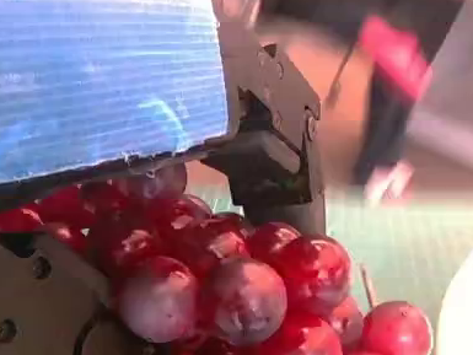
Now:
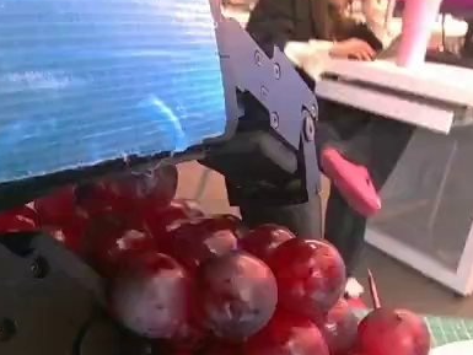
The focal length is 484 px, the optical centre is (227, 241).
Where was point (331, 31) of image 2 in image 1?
out of view
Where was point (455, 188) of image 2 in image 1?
out of view
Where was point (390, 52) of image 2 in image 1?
out of view
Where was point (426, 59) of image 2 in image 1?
out of view
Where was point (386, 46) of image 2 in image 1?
out of view
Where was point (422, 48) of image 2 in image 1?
out of view
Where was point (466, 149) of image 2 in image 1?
out of view
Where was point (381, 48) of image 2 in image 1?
out of view
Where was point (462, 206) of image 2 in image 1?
out of view
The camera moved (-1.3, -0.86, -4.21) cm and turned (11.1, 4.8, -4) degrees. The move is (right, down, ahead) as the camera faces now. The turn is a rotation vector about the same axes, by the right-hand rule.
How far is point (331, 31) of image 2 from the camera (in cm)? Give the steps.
Match in image 1: out of view, so can't triangulate
Depth by eye ≈ 174.3 cm
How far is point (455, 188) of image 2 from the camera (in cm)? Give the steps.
Match in image 1: out of view, so can't triangulate
Depth by eye ≈ 167.4 cm
